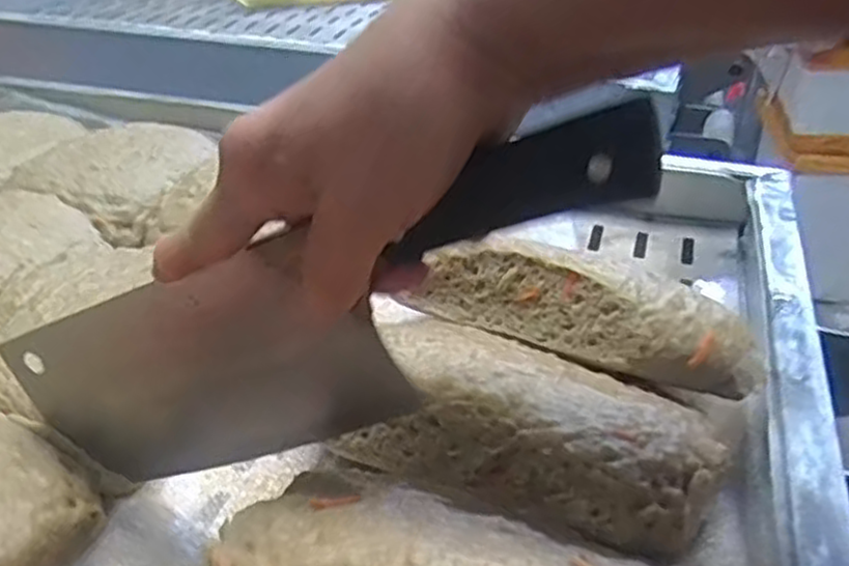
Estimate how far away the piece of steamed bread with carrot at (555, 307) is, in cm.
36.7
